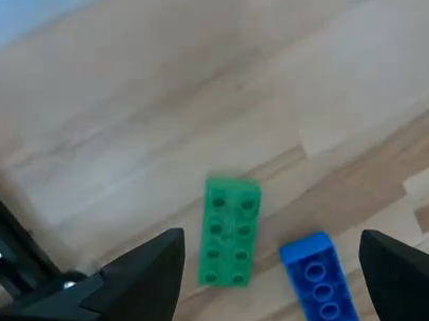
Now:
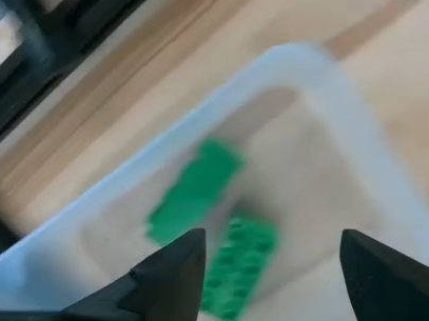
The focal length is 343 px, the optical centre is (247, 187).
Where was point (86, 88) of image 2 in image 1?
out of view
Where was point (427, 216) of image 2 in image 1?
out of view
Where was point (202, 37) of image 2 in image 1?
out of view
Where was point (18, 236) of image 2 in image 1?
out of view
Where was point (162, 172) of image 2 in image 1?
out of view
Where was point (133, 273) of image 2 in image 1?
on the gripper
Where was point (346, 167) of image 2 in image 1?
out of view
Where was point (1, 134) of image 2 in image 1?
out of view
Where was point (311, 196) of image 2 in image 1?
out of view
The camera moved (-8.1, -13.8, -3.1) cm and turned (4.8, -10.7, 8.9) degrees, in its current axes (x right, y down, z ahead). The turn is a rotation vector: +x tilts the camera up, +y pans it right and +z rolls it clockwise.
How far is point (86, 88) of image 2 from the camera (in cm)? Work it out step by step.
Match in image 1: out of view, so can't triangulate
Estimated depth ≈ 19.5 cm
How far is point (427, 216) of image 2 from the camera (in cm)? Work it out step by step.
Match in image 1: out of view, so can't triangulate
Estimated depth ≈ 20.4 cm
